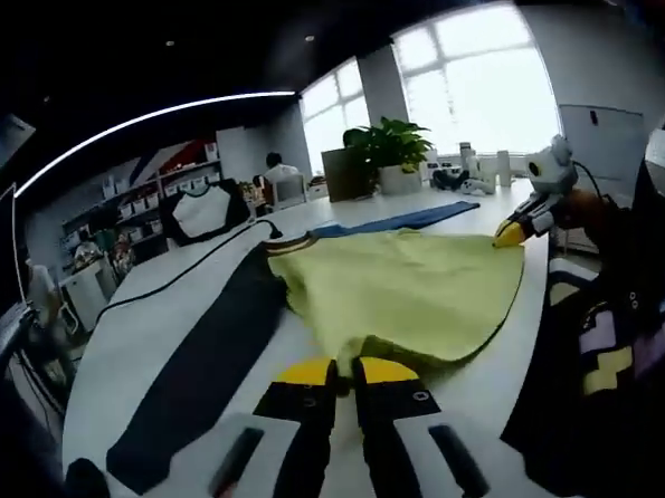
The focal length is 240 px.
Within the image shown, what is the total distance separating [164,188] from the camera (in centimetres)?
389.3

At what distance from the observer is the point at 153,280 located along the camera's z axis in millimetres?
505

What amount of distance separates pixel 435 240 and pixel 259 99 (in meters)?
5.026

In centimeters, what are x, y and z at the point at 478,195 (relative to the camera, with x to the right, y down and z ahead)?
(51.4, -19.1, 69.9)

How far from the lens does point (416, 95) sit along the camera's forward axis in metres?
2.231

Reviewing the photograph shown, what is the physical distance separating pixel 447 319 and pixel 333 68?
404.0cm

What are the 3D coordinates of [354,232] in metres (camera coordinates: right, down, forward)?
(0.049, -0.035, 0.509)

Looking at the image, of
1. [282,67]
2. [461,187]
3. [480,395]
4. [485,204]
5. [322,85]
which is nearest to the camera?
[480,395]

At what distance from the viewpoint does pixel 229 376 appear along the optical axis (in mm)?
171

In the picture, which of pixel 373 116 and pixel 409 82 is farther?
pixel 373 116

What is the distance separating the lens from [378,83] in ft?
8.174

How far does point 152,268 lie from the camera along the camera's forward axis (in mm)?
657

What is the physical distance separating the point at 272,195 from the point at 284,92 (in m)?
2.335

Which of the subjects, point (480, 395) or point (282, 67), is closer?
point (480, 395)

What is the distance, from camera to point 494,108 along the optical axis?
1.595 m

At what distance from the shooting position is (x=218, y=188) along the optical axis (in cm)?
113.5

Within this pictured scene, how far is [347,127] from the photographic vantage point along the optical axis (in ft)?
11.019

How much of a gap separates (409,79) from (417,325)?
303.8 cm

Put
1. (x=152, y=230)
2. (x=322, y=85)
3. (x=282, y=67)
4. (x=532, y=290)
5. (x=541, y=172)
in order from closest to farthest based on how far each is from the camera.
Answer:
(x=532, y=290)
(x=541, y=172)
(x=282, y=67)
(x=322, y=85)
(x=152, y=230)

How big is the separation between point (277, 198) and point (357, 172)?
73.03 inches

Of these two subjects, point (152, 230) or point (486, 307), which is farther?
point (152, 230)

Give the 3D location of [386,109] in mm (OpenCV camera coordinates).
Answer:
(667, -1811, 2605)

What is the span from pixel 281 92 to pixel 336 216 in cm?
400.0
